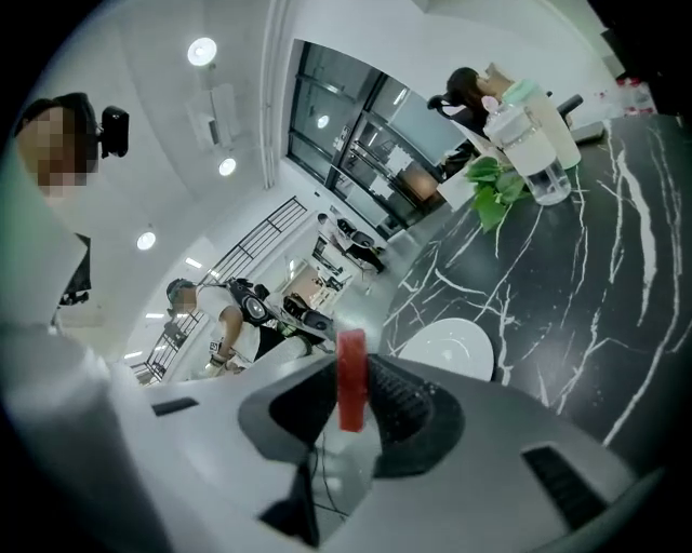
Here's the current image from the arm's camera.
* **the round white plate at x=450, y=348–the green leafy plant at x=492, y=185 distance (m):** 0.48
* **nearer of the round white plate at x=450, y=348 and the green leafy plant at x=492, y=185:** round white plate
* **pixel x=220, y=198 distance from viewpoint (m):** 3.86
* **pixel x=438, y=241/pixel x=406, y=221 closer to camera:** pixel x=438, y=241
* **pixel x=260, y=164 z distance from camera (m):** 4.27
* **range to pixel x=209, y=239 (m):** 4.08
